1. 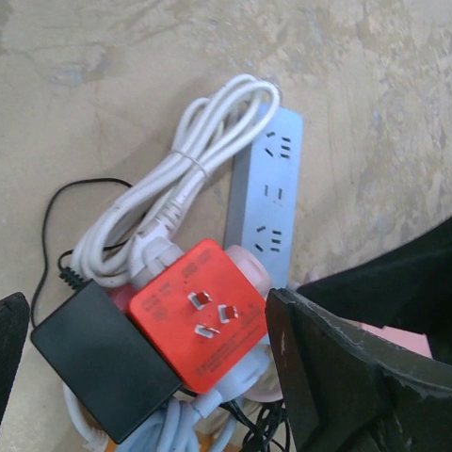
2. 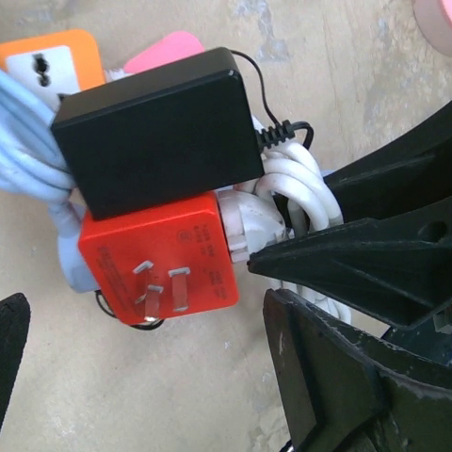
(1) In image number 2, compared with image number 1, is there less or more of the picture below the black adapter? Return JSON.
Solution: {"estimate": "more"}
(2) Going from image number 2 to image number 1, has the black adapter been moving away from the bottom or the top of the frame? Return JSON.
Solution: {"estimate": "the top"}
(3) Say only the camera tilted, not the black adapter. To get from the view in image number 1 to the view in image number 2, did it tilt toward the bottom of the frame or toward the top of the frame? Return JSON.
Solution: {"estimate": "toward the bottom of the frame"}
